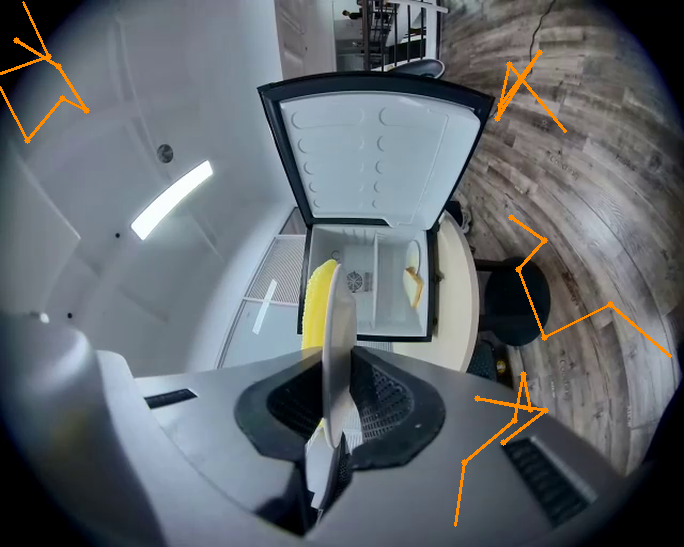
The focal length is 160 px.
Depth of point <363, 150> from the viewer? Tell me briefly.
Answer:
It's about 0.30 m away.
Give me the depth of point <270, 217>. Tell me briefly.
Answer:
I'd estimate 2.61 m.
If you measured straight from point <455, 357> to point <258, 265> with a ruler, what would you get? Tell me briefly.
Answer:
My estimate is 2.17 m.
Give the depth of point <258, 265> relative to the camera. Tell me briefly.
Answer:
About 1.96 m.
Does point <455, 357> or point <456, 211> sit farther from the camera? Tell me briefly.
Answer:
Point <456, 211> is deeper.
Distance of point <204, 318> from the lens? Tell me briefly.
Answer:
About 1.54 m from the camera.
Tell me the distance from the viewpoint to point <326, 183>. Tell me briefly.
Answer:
I'd estimate 0.39 m.
